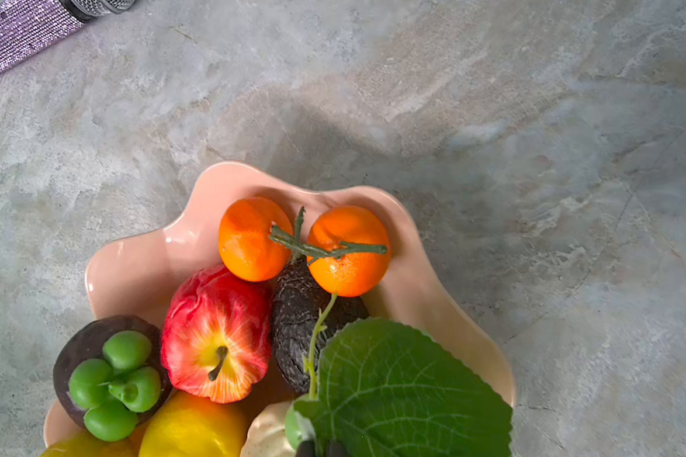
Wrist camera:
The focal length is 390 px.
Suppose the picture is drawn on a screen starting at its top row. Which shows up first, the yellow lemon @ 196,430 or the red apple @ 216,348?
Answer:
The red apple
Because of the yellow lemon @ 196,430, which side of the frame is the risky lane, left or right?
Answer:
Left
